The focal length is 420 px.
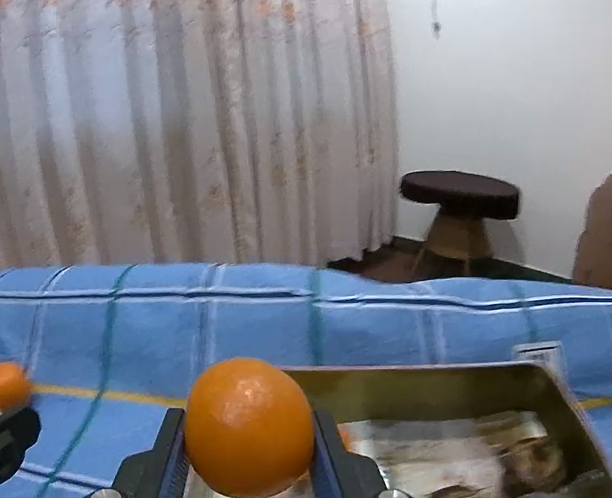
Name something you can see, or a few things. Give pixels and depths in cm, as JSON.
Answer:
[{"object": "open metal tin", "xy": [557, 436], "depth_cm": 19.4}]

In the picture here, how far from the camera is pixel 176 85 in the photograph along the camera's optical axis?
122.4 cm

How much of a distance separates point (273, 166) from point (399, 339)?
143.5 cm

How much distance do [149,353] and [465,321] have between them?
0.730 ft

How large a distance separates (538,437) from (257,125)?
4.821 ft

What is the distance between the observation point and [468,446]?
0.709 feet

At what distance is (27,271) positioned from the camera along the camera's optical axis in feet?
1.122

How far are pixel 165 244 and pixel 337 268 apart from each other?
1113mm

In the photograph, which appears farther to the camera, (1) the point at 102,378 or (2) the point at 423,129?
(2) the point at 423,129

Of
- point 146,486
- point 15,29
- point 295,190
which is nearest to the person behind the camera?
point 146,486

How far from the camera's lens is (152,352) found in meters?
0.273

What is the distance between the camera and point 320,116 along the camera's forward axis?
6.227 ft

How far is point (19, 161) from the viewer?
836 mm

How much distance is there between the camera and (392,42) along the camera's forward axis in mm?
2274

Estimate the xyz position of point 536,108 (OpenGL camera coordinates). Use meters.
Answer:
(1.304, 0.819, -1.965)

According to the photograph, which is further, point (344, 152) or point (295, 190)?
point (344, 152)

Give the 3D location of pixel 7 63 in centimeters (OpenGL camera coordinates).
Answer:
(-70.3, 50.5, -75.7)

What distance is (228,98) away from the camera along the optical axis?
137.0 centimetres
